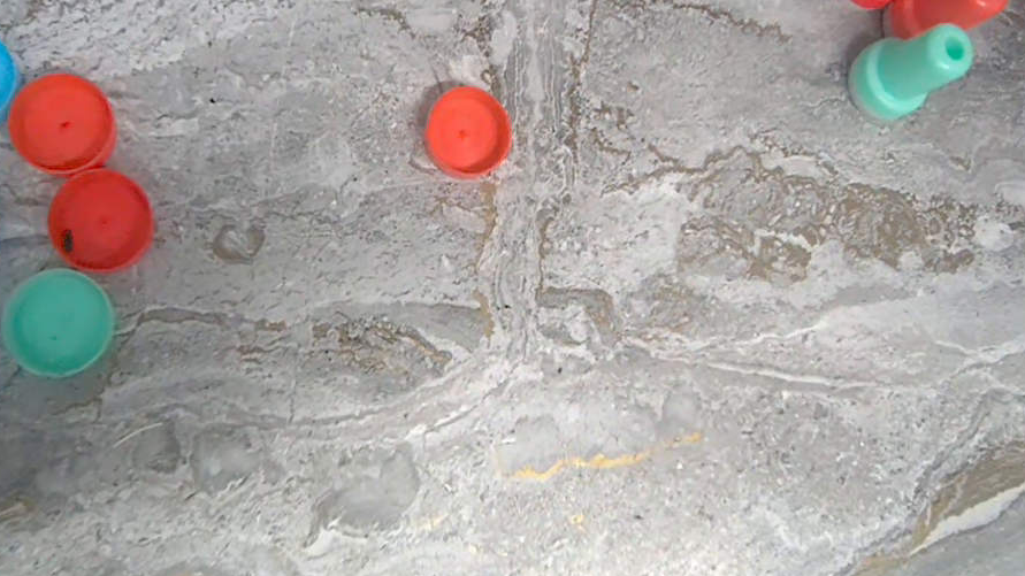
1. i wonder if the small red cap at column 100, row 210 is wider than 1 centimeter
Yep
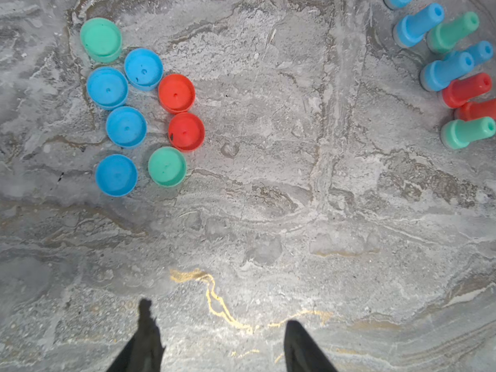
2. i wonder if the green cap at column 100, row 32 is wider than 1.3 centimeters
Yep
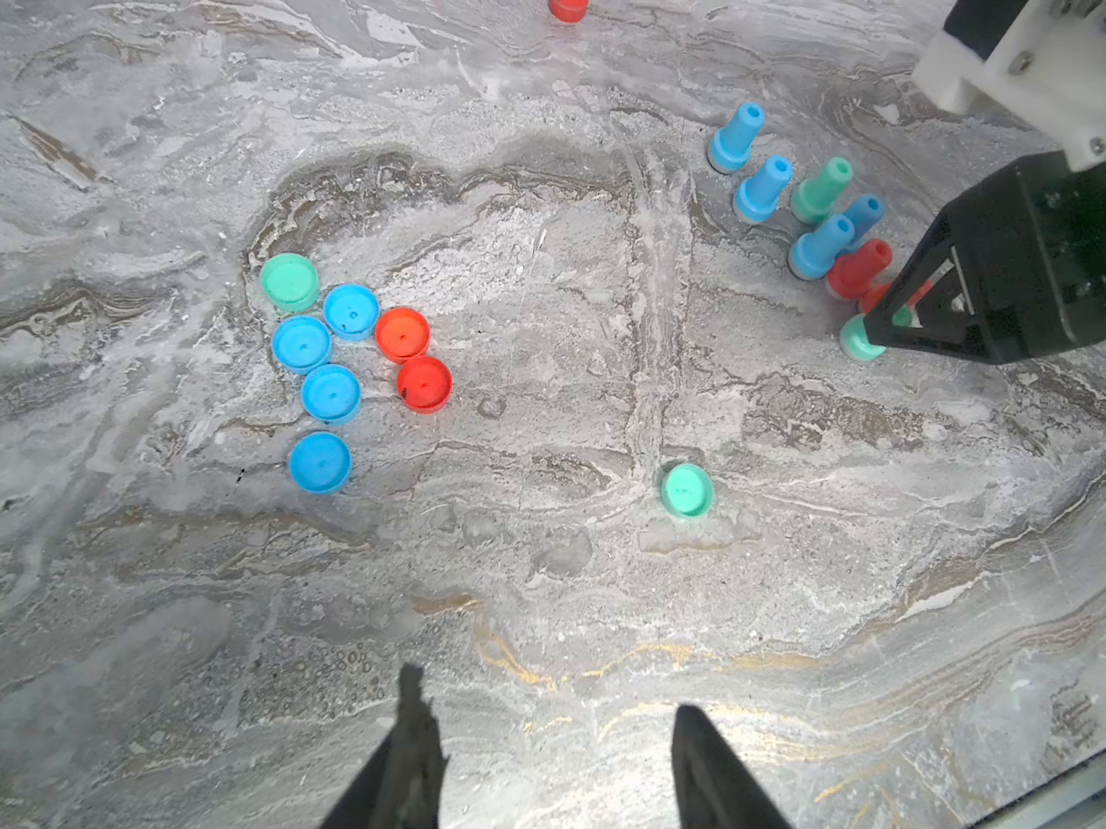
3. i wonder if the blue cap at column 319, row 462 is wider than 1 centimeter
Yep
